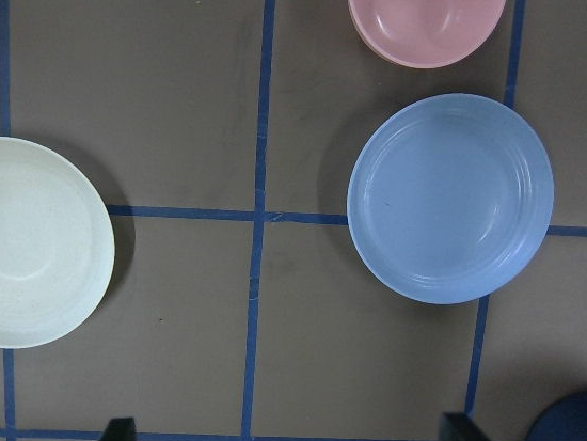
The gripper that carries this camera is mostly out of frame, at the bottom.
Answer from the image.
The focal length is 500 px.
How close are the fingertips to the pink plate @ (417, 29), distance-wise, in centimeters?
42.3cm

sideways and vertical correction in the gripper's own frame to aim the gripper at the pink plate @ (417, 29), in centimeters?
right: 14.5cm, up: 22.6cm

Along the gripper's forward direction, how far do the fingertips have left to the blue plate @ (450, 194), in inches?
13.5in

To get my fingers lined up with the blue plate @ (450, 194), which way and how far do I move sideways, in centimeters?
right: 18.8cm

